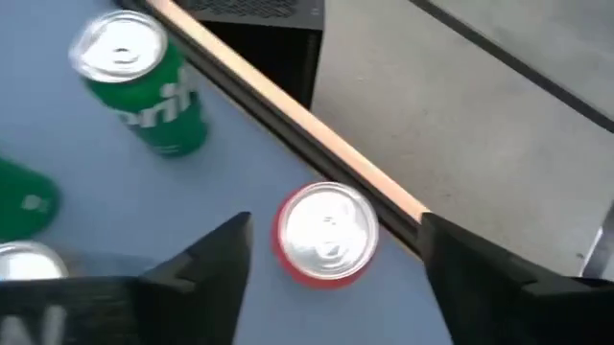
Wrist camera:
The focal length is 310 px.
Input: Give me the depth of the red canned beverage at (326, 235).
Output: The red canned beverage at (326, 235) is at a depth of 5.3 inches.
Input: how wide the red canned beverage at (326, 235) is?
Output: For the red canned beverage at (326, 235), the width is 1.8 inches.
Input: What depth does the camera see the wooden rail at (289, 115) at?
Output: From the viewpoint of this photo, the wooden rail at (289, 115) is 10.7 inches away.
